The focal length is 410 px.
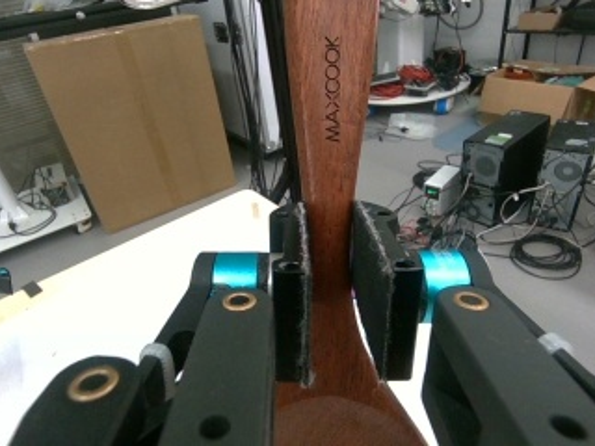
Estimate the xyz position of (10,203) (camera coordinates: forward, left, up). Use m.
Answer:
(2.082, 1.515, 0.103)

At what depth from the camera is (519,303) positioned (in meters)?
1.340

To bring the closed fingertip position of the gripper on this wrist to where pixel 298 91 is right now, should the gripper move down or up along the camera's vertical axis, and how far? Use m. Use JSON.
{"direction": "up", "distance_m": 0.039}

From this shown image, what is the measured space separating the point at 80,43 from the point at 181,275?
4.985 ft

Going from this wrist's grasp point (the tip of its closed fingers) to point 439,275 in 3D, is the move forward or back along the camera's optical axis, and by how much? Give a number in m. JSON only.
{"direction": "back", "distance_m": 0.030}

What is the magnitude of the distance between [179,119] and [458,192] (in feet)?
4.500

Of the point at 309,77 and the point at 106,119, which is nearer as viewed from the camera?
the point at 309,77

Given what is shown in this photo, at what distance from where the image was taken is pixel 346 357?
0.105 meters

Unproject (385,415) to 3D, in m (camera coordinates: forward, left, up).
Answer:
(0.107, -0.023, -0.051)

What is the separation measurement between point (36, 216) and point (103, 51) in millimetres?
1002

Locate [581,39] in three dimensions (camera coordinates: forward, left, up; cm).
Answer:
(247.2, -172.0, 111.2)

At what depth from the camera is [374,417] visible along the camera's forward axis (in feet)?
0.353

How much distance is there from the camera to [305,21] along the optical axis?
93mm

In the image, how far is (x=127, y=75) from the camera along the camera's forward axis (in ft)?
5.943

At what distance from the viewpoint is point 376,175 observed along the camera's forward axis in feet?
7.291

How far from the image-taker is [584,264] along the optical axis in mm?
1439

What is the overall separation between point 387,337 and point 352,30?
69 millimetres

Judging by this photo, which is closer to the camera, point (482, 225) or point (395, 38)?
point (482, 225)

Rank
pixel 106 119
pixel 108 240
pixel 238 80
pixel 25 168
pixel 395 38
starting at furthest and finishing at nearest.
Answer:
pixel 395 38 → pixel 25 168 → pixel 108 240 → pixel 106 119 → pixel 238 80

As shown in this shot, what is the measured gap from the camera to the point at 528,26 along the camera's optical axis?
2581 millimetres

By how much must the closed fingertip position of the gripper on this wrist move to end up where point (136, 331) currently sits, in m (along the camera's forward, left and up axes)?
(0.435, 0.227, -0.143)

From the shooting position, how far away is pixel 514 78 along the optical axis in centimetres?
241.4

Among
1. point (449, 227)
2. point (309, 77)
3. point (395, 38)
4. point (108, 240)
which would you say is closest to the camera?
point (309, 77)

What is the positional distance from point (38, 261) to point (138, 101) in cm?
91.5

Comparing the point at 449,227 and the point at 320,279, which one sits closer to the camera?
the point at 320,279

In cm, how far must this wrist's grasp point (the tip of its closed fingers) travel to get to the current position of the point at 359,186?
206.8

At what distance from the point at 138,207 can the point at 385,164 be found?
4.521ft
